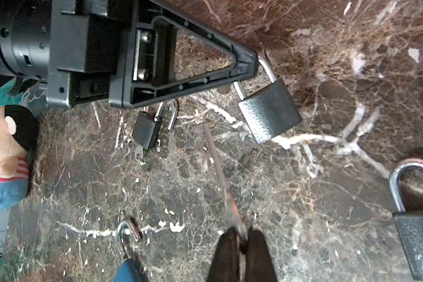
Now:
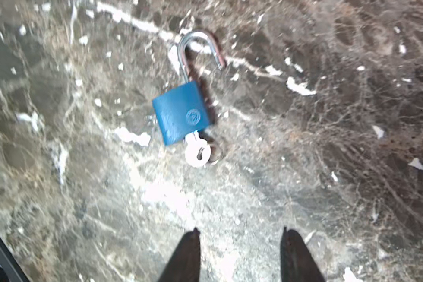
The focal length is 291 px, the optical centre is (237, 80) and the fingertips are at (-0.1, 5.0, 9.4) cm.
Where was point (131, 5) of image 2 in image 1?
[98, 222]
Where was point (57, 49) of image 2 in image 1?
[77, 276]
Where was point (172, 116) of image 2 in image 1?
out of view
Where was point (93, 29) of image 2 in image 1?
[88, 251]
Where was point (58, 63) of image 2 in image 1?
out of view
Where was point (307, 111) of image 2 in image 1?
[184, 244]
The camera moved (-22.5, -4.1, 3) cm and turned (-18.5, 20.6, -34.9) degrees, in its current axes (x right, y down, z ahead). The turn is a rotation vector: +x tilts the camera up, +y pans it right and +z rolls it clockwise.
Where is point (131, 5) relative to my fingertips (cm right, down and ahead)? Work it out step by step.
In image 1: (98, 222)
Lens distortion: small
With the camera's turn undone = (98, 222) rotated by (18.5, -20.6, 34.9) degrees = (-95, -15)
Shift in x = -95 - 131 = -226 px
Pixels from centre = -95 - 237 = -332 px
Depth = (focal length * move right - pixels from centre * move ahead) / shift = (291 * (-22.5) - (-332) * 3) / (-226) = (-6547.5 - (-996)) / (-226) = -5551.5 / (-226) = 24.6 cm
Right of the camera ≈ -9.0 cm
Down from the camera ≈ -6.0 cm
Offset = (right, down, depth) - fingertips = (-9.0, -6.0, 24.6) - (-0.1, 5.0, 9.4) = (-8.9, -11.0, 15.2) cm
Between the fingers? no
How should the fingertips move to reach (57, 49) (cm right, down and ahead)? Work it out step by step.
In image 1: (77, 276)
Lens distortion: small
With the camera's turn undone = (77, 276) rotated by (18.5, -20.6, 34.9) degrees = (-155, 26)
Shift in x = -155 - 57 = -212 px
Pixels from centre = -155 - 237 = -392 px
Depth = (focal length * move right - pixels from centre * move ahead) / shift = (291 * (-22.5) - (-392) * 3) / (-212) = (-6547.5 - (-1176)) / (-212) = -5371.5 / (-212) = 25.3 cm
Right of the camera ≈ -15.8 cm
Down from the camera ≈ -2.6 cm
Offset = (right, down, depth) - fingertips = (-15.8, -2.6, 25.3) - (-0.1, 5.0, 9.4) = (-15.7, -7.6, 15.9) cm
Between the fingers? no
